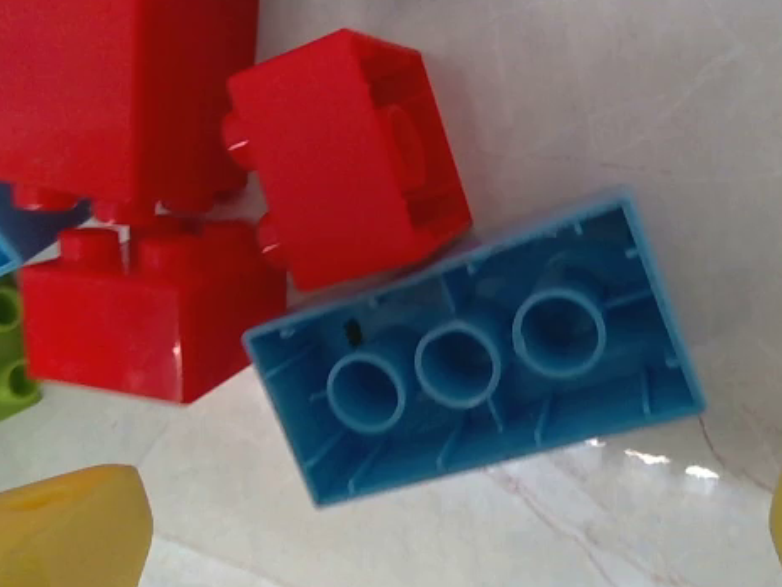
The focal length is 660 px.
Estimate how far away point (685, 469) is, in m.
0.11
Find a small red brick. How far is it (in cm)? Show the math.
Pixel: (346, 152)
Opposite edges: (307, 44), (378, 272)
Size in pixels = √((378 − 307)² + (272 − 44)²) = 239 px
Actual size ≈ 3.1 cm
Depth = focal length × actual size / size in pixels = 660 × 3.1 / 239 = 8.6 cm
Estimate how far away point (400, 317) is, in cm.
11.3
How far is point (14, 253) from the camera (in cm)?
11.3
